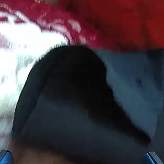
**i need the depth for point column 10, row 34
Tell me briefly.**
About 19.7 cm from the camera.

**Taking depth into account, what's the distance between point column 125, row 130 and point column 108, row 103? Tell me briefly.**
Best guess: 3.4 cm.

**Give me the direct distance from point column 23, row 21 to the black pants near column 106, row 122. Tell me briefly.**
Somewhere around 19.1 cm.

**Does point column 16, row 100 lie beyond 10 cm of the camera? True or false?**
true

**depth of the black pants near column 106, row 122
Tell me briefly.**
About 15.1 cm.

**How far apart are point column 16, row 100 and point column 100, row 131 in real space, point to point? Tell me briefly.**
About 8.2 cm.

